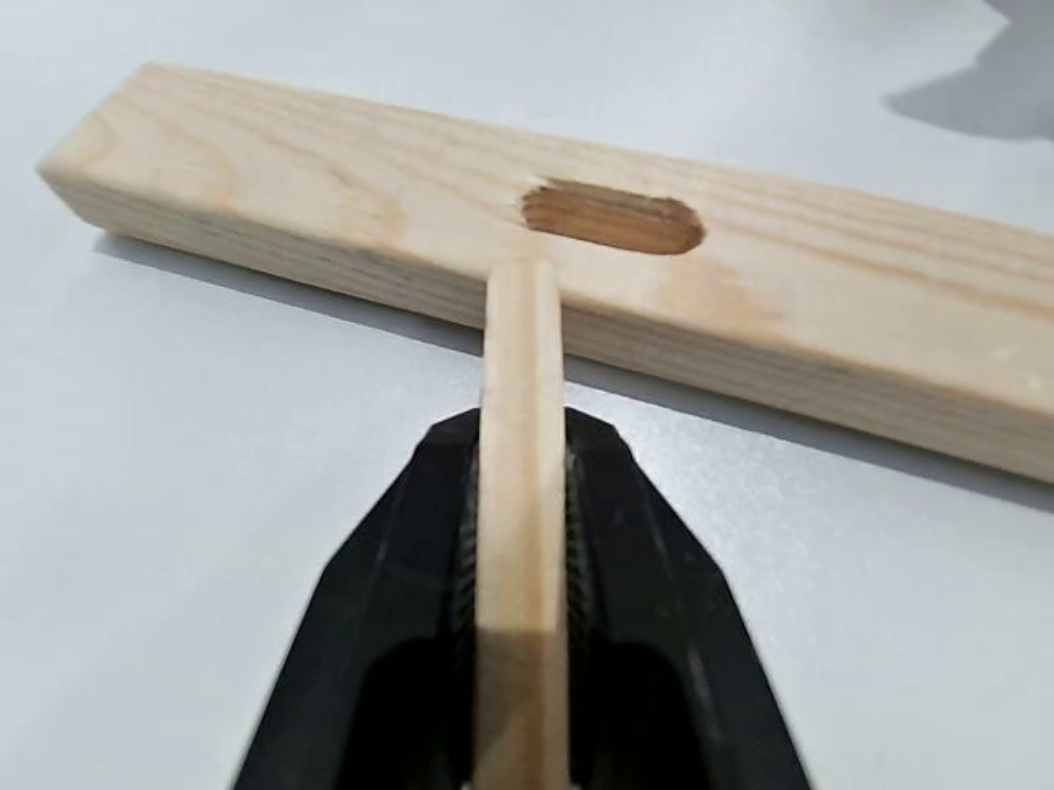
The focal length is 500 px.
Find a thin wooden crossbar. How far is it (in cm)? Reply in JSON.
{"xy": [522, 377], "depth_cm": 7.6}
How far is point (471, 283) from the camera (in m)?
0.098
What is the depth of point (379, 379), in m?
0.111
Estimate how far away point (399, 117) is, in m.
0.119
